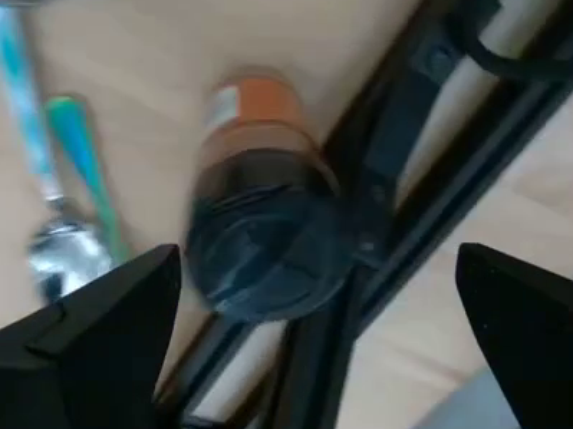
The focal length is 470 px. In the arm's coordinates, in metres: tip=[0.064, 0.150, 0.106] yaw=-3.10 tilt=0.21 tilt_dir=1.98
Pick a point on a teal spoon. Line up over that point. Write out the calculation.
Teal spoon: pixel (66, 116)
Going straight down, the gripper lands at: (308, 224)
Error right in the image ≈ -0.090 m
Error up in the image ≈ -0.007 m (as if seen from straight overhead; perspective puts the point's pixel above the landing spot)
Image right, in the arm's axes = (cos(yaw), sin(yaw)) = (cos(-3.10), sin(-3.10)) = (-0.999, -0.042)
Image up, in the arm's axes = (-sin(yaw), cos(yaw)) = (0.042, -0.999)
Move = error right × image right + error up × image up = -0.090 × (-0.999, -0.042) + (-0.007) × (0.042, -0.999) = (0.090, 0.011) m
Target = tip + move = (0.064, 0.150) + (0.090, 0.011) = (0.154, 0.161) m
Distance to move = √(0.090² + 0.011²) = 0.091 m
Lined up already (within 0.02 m)? 0.091 ≥ 0.02, so no
